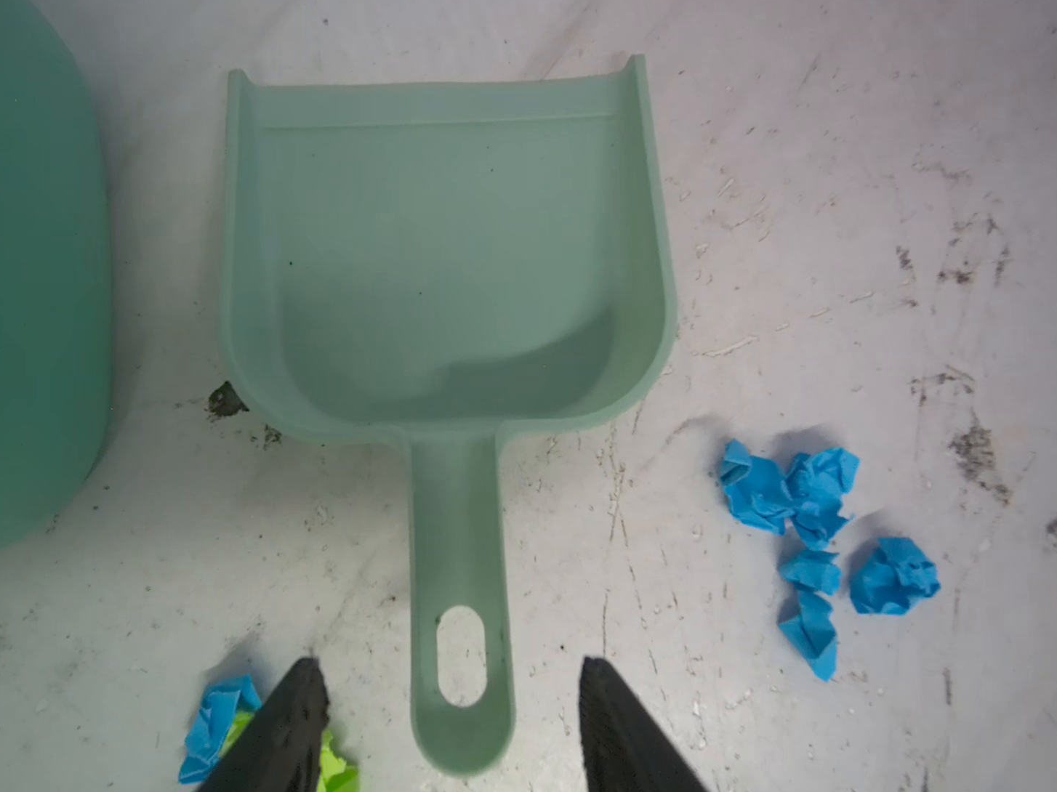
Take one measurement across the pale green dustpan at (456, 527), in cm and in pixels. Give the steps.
True size ≈ 20.5 cm
Edge pixels: (441, 84), (465, 774)
Size in pixels = √((465 - 441)² + (774 - 84)²) = 690 px
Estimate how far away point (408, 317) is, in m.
0.177
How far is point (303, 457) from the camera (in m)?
0.174
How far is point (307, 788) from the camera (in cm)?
8.4
